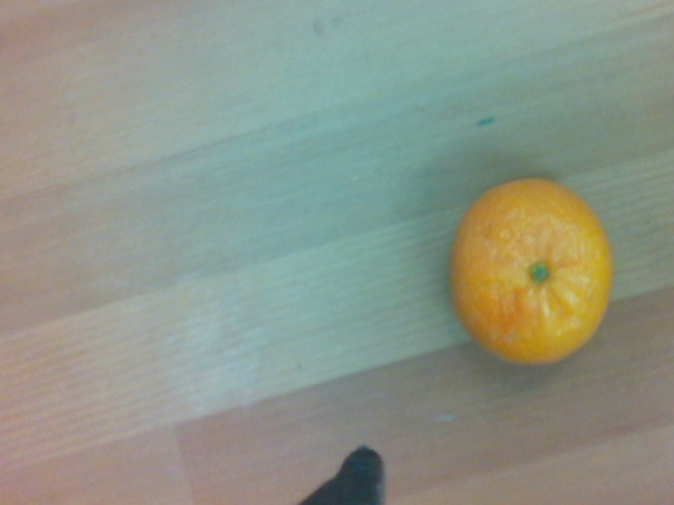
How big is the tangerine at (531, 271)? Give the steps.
Real size ≈ 5.6 cm
Opposite edges: (531, 179), (531, 364)
Apparent size = 364 − 179 = 185 px
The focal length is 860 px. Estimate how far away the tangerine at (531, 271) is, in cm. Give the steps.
Depth = focal length × real size / apparent size = 860 × 5.6 / 185 = 26.0 cm
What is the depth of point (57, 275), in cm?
29.5
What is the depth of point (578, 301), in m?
0.253
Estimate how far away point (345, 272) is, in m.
0.295
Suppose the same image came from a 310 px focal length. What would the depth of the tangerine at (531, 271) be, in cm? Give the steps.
Depth = focal length × real size / apparent size = 310 × 5.6 / 185 = 9.4 cm
